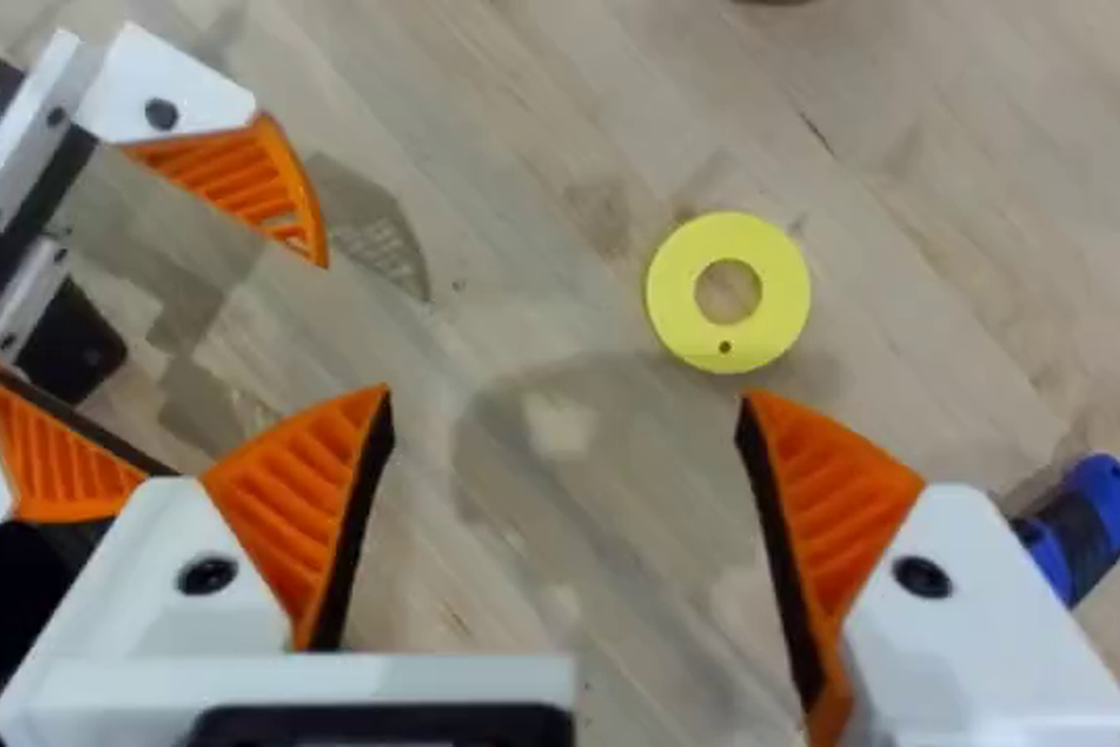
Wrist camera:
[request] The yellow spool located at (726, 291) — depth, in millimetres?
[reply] 428
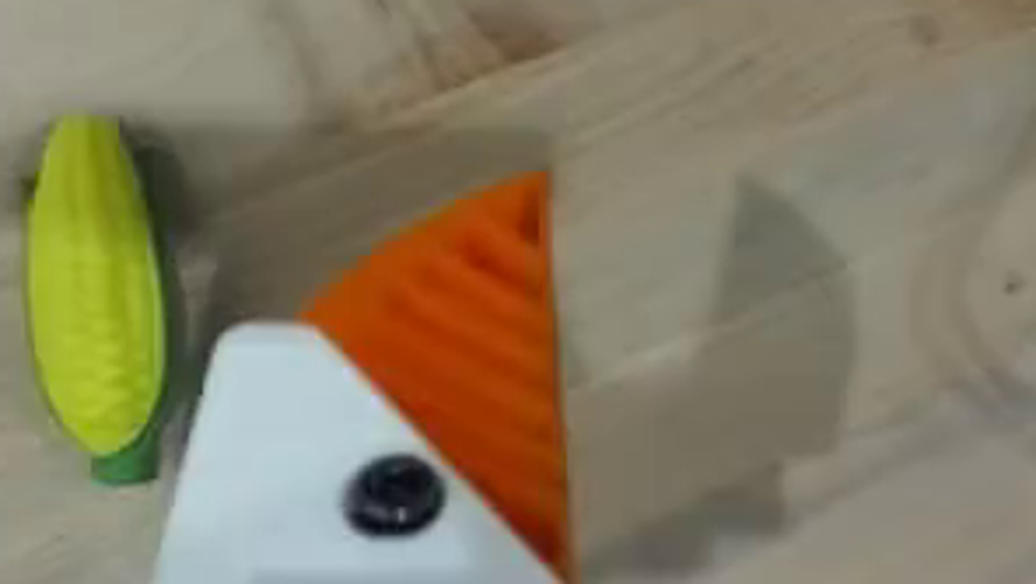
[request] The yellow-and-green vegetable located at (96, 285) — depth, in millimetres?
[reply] 314
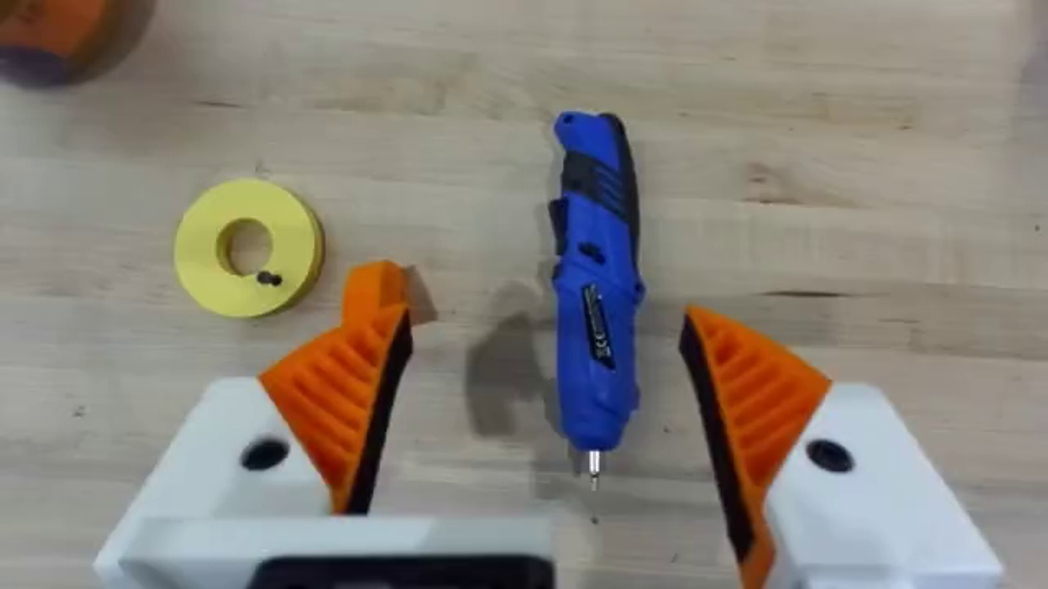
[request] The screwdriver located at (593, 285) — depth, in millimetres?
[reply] 348
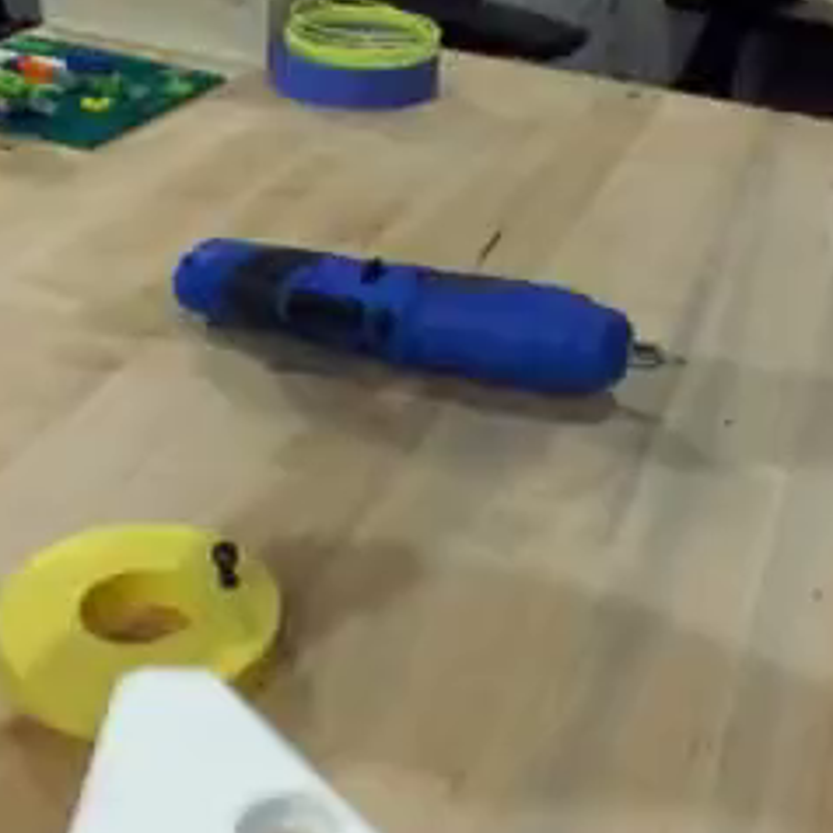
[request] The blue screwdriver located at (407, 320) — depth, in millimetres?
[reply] 552
